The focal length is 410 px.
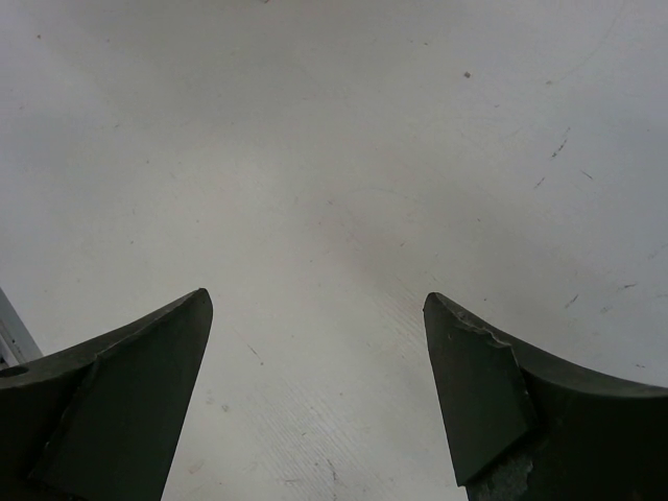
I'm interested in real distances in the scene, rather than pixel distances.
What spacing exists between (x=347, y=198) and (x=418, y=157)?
0.076 meters

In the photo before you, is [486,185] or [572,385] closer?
[572,385]

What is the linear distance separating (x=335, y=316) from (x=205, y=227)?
15.7cm

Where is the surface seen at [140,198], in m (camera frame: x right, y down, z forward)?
(-0.201, -0.060, 0.421)

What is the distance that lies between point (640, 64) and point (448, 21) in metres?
0.179

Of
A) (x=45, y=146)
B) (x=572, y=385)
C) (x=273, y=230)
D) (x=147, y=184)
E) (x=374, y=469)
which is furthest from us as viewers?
(x=45, y=146)

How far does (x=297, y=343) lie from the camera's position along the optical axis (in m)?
0.350

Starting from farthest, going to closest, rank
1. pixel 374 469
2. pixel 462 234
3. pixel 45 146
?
pixel 45 146, pixel 462 234, pixel 374 469

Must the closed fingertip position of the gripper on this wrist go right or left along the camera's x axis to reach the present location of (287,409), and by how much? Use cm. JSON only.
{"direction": "left", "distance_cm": 3.2}

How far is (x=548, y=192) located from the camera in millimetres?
347

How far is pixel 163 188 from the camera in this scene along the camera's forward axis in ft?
1.375

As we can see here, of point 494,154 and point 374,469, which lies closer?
point 374,469

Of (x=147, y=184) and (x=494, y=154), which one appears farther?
(x=147, y=184)

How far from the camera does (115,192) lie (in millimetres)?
429

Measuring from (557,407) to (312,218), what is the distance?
32.7cm

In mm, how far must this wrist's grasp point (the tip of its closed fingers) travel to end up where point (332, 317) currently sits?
205

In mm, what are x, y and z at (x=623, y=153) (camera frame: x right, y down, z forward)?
(246, -88, 344)

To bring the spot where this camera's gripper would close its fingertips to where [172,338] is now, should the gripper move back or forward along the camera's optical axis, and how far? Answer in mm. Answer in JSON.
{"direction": "back", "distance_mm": 35}

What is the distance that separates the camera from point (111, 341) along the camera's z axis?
0.310 ft

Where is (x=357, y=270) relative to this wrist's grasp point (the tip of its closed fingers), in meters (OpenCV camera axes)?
(0.026, -0.004, 0.209)

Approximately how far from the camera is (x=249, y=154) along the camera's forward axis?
1.348ft

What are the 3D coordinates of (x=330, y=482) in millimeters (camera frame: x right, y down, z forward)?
(-3, 176, 316)

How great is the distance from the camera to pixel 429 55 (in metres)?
0.404

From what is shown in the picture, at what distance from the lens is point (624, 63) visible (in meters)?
0.366

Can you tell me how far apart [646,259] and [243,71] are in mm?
419

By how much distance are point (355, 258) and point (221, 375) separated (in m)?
0.155

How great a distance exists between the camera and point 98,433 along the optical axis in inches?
3.13
